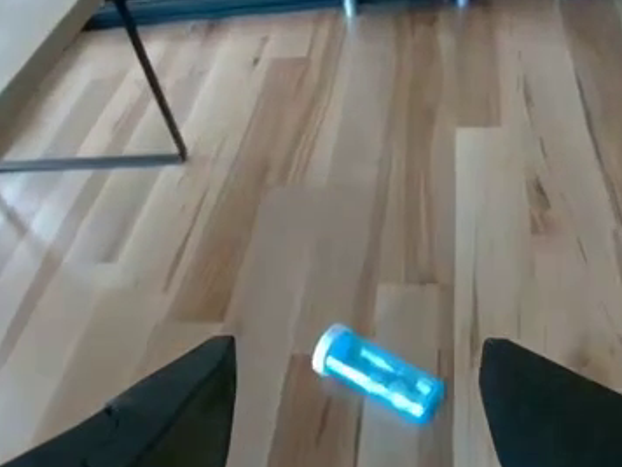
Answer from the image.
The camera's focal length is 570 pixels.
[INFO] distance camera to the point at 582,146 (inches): 15
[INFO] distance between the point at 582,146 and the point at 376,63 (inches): 8
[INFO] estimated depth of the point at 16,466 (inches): 2
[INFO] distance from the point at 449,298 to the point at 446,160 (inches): 5
